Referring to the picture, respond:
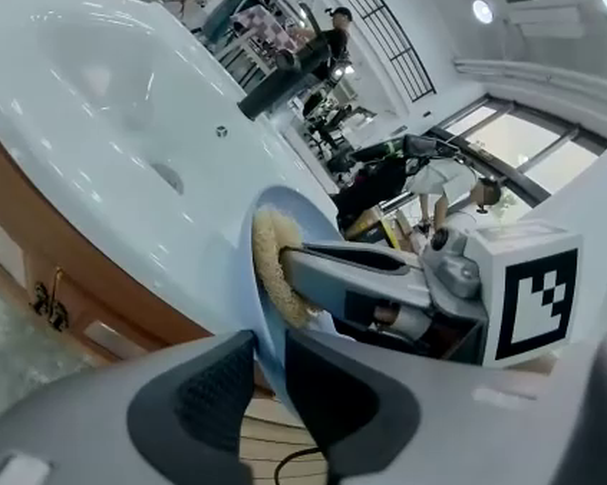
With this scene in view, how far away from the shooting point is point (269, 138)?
0.371 meters

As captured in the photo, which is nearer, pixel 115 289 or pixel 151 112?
pixel 115 289

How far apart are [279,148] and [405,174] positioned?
5.001ft

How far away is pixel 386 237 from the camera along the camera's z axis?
2.252m

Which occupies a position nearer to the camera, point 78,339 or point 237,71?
point 78,339

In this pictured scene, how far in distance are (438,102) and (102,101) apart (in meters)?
6.050

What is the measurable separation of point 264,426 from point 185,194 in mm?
936

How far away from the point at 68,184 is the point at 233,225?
0.256 m

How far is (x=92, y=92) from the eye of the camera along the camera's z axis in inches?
5.98

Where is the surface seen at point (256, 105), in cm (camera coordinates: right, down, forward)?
(-7.4, -23.3, 32.1)

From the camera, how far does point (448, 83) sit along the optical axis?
415.4 centimetres

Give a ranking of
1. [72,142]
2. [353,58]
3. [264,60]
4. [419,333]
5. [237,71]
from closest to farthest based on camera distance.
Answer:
1. [72,142]
2. [419,333]
3. [264,60]
4. [237,71]
5. [353,58]

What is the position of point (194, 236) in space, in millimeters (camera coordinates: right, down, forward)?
(-66, -3, 122)

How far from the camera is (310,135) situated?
150.26 inches

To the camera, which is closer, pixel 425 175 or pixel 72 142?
pixel 72 142

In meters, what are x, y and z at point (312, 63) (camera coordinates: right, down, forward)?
(0.023, -0.281, 0.284)

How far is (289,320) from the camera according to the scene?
14.5 centimetres

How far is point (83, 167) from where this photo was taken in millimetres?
72

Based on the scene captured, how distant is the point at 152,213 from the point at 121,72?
26.8 centimetres

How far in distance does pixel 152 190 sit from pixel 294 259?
100mm

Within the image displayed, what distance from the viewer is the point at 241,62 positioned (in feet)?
6.221

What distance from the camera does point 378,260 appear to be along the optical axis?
0.177m

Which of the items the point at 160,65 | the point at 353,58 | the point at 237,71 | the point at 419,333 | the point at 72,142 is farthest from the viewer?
the point at 353,58
